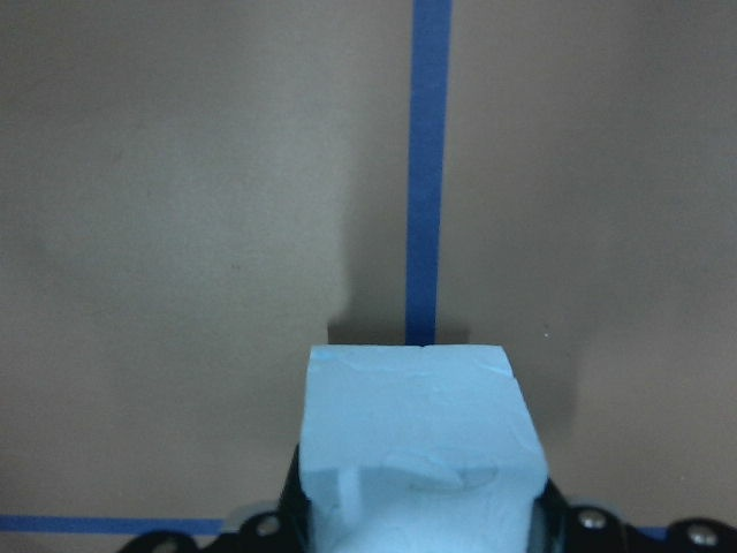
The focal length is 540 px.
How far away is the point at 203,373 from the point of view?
0.192m

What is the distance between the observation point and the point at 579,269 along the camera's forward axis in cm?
17.0

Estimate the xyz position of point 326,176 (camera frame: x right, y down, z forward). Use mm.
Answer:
(-13, -30, 160)

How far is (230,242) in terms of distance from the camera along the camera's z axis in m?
0.170

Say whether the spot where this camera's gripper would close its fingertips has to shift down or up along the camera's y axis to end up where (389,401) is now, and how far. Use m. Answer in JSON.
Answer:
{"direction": "up", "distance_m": 0.025}

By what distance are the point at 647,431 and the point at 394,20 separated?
16.6 cm

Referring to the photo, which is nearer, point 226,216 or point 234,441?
point 226,216

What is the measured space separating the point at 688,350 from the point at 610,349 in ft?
0.085

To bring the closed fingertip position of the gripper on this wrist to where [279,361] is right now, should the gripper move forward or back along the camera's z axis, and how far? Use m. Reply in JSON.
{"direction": "forward", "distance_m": 0.028}

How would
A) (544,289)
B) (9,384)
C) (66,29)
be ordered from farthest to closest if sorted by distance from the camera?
(9,384)
(544,289)
(66,29)

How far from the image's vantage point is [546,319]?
178mm

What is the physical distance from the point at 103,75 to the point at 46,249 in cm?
6.1

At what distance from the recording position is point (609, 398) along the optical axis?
0.190m

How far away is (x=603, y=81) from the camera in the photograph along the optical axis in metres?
0.146

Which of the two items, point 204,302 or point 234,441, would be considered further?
point 234,441

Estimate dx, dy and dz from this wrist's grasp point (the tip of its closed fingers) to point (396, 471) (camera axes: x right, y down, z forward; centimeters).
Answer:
(-0.6, -1.5, -4.2)

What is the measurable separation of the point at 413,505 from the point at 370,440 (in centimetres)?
1.7

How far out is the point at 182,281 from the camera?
17.6 cm

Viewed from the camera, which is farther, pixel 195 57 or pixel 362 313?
pixel 362 313

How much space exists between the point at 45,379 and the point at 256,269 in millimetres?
93

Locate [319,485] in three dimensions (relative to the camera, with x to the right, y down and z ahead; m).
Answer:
(-0.011, 0.046, 0.117)

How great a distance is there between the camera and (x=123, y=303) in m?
0.181

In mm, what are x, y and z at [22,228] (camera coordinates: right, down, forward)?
(-111, -15, 170)

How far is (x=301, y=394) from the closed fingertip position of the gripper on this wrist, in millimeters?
52

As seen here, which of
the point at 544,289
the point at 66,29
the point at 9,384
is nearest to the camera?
the point at 66,29

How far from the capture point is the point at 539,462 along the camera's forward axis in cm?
12.3

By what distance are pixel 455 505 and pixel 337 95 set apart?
0.360 feet
